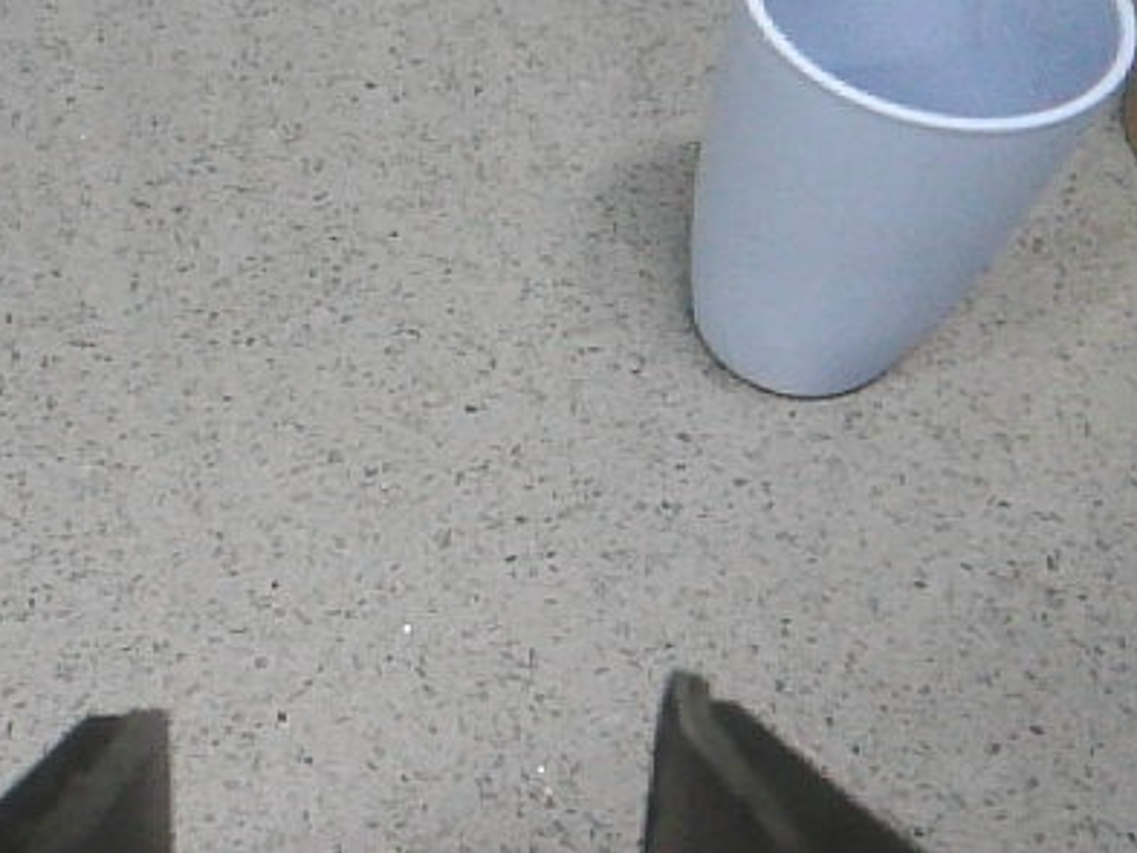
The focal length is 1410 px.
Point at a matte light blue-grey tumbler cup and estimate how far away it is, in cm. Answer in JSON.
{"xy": [930, 41], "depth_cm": 33.3}
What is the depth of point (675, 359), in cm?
36.5
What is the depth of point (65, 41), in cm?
42.0
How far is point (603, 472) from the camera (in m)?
0.34
